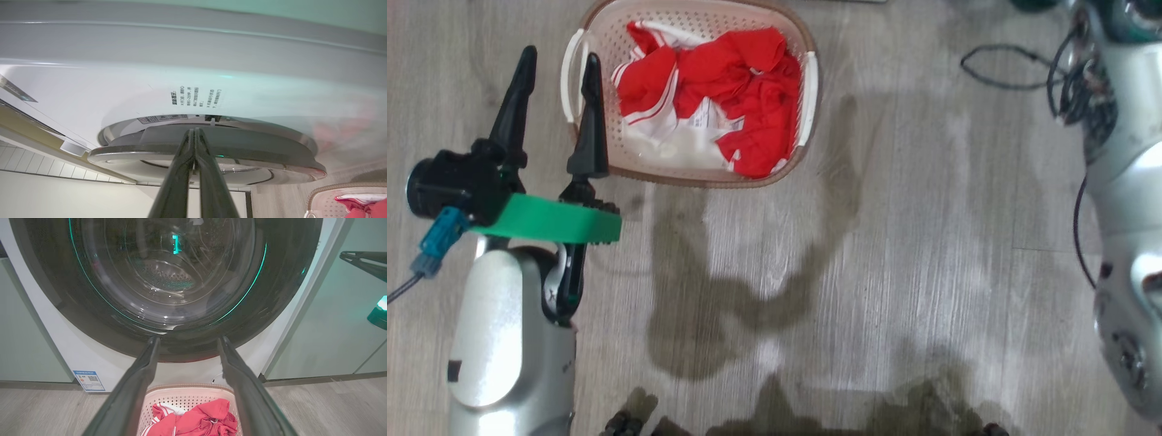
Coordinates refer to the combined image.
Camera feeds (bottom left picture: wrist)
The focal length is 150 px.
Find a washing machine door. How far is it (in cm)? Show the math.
Position in the image: (272, 309)
Edge pixels: (42, 290), (297, 290)
Apparent size = 297 - 42 = 255 px
Actual size ≈ 47.0 cm
Depth = focal length · actual size / apparent size = 150 · 47.0 / 255 = 27.6 cm
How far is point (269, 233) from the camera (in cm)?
24.0
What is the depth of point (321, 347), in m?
0.466
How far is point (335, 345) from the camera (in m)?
0.468
